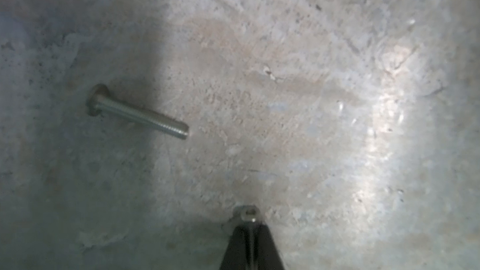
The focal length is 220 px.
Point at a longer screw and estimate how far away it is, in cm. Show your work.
Position in the image: (101, 101)
Endpoints: (88, 97), (174, 119)
Span in pixels = √((174 - 88)² + (119 - 97)²) = 89 px
Actual span ≈ 3.5 cm
Depth = focal length × actual span / span in pixels = 220 × 3.5 / 89 = 8.7 cm
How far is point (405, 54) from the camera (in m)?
0.08
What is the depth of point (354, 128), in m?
0.09
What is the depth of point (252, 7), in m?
0.08
